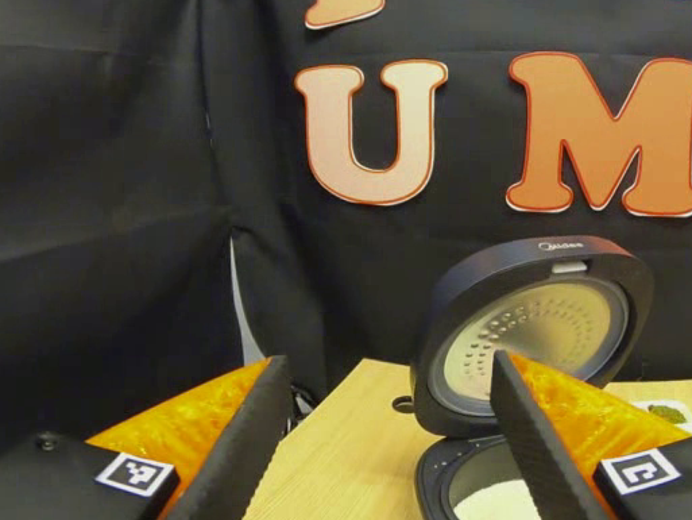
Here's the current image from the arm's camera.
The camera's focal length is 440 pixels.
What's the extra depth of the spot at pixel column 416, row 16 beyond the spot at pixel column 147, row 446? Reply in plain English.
The distance from the camera to the spot at pixel column 416, row 16 exceeds that to the spot at pixel column 147, row 446 by 585 mm.
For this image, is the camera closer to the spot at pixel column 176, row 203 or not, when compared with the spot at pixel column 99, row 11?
no
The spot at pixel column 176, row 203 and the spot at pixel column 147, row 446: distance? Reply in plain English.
The 3D distance between the spot at pixel column 176, row 203 and the spot at pixel column 147, row 446 comes to 879 mm.
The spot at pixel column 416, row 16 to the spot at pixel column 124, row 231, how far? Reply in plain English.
The straight-line distance between the spot at pixel column 416, row 16 and the spot at pixel column 124, row 231 is 737 mm.
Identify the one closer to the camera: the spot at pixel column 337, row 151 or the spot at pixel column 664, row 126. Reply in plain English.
In the depth comparison of the spot at pixel column 337, row 151 and the spot at pixel column 664, row 126, the closer one is the spot at pixel column 664, row 126.
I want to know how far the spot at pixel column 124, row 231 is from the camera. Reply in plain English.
The camera sees the spot at pixel column 124, row 231 at a depth of 766 mm.
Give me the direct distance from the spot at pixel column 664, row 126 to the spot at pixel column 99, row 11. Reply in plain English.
As the crow flies, the spot at pixel column 664, row 126 to the spot at pixel column 99, row 11 is 1095 mm.
